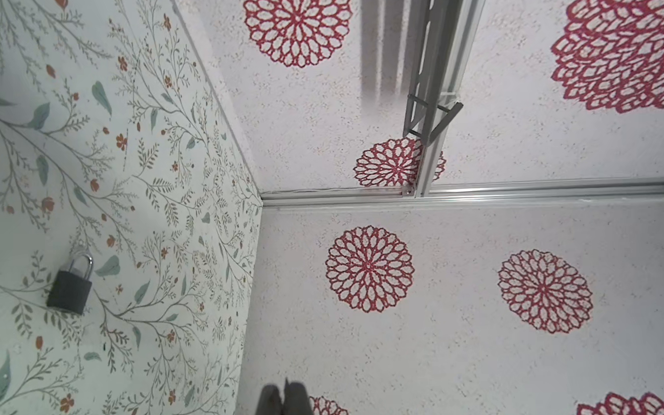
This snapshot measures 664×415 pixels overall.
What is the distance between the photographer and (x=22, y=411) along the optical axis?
0.217 m

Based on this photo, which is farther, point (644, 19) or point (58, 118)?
point (644, 19)

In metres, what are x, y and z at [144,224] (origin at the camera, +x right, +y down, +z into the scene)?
(-0.224, 0.019, 0.366)

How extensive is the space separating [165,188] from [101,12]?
19.3cm

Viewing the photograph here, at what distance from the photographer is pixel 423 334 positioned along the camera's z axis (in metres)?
0.748

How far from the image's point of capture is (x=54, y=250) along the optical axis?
248mm

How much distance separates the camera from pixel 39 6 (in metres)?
0.241

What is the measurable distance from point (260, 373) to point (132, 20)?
26.06 inches

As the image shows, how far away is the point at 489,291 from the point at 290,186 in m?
0.521

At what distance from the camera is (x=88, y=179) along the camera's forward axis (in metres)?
0.286

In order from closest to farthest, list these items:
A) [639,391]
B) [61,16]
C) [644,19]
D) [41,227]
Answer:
[41,227], [61,16], [644,19], [639,391]

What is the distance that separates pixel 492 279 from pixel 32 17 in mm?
863

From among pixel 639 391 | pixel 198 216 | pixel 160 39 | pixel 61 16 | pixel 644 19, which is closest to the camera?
pixel 61 16

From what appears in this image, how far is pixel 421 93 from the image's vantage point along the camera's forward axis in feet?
1.650

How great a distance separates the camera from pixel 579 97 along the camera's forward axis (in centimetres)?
66.0

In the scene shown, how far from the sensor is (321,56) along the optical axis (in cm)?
58.4

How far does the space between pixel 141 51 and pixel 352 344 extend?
649 mm

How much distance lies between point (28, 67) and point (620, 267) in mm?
1031

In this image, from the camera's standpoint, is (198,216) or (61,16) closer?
(61,16)

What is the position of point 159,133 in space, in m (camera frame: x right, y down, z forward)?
(-0.224, -0.089, 0.403)

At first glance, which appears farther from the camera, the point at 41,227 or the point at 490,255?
the point at 490,255

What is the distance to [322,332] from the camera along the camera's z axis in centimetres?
75.9

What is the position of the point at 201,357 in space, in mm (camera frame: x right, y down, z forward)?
(-209, 223, 501)
